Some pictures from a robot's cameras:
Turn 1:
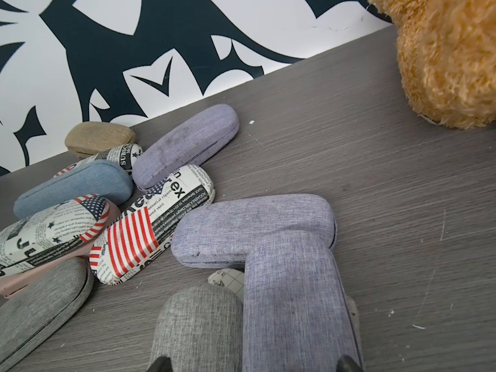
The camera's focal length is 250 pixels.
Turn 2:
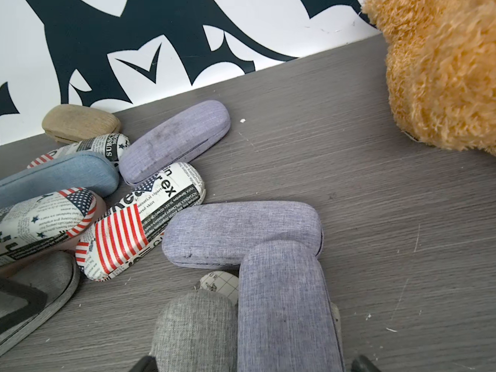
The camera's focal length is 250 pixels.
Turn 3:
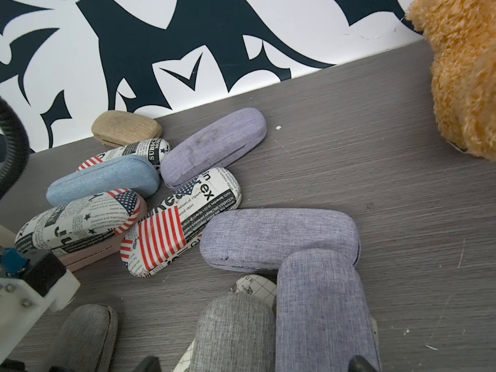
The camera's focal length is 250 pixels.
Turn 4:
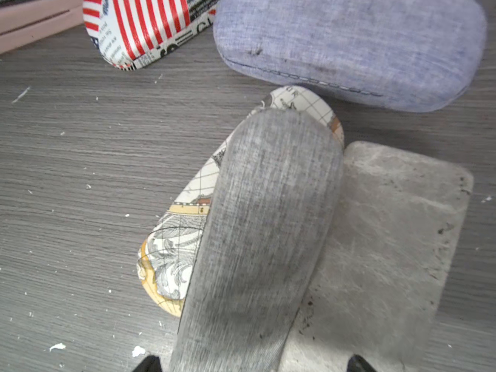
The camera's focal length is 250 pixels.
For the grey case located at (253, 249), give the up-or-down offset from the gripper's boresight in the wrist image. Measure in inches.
up 1.2 in
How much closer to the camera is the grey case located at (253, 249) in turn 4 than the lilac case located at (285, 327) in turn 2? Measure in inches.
1.8 in
